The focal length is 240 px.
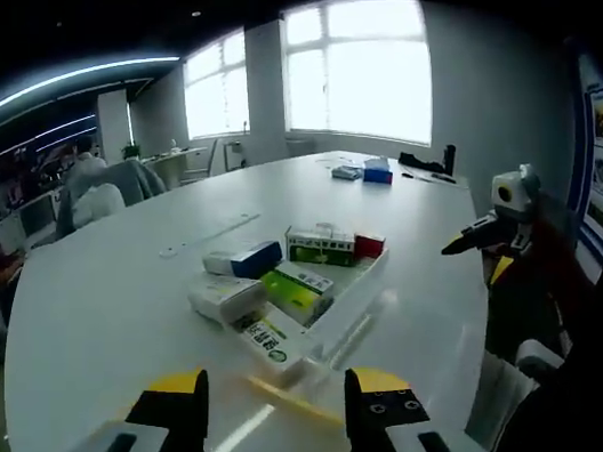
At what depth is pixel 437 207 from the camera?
0.759 m

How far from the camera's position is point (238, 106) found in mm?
3212

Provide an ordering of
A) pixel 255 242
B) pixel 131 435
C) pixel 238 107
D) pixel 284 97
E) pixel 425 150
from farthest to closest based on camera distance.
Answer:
pixel 238 107, pixel 284 97, pixel 425 150, pixel 255 242, pixel 131 435

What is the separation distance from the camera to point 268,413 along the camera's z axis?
0.179m

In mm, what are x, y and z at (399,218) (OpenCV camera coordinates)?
(276, -27, 645)

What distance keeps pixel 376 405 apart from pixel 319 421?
161 mm

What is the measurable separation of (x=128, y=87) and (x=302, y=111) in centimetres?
468.6

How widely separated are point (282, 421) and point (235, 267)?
0.222 metres

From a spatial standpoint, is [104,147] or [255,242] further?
[104,147]

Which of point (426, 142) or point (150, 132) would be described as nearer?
point (426, 142)

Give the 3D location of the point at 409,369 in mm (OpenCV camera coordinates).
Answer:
(132, 162, 227)

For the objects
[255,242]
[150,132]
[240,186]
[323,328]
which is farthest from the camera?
[150,132]

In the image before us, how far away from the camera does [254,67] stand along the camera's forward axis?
9.074 ft

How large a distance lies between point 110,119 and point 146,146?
134.0cm

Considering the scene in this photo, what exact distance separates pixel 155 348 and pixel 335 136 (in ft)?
8.653

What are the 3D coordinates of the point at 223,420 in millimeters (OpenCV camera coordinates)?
(-72, 184, 165)

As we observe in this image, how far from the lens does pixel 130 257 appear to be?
46.1 cm

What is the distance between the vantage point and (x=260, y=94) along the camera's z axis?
2864 mm

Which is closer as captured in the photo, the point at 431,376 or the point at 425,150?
the point at 431,376

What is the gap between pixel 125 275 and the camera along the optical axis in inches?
15.52

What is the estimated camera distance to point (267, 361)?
21.5cm

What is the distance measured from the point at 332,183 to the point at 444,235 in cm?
52.2

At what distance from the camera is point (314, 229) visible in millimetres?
448
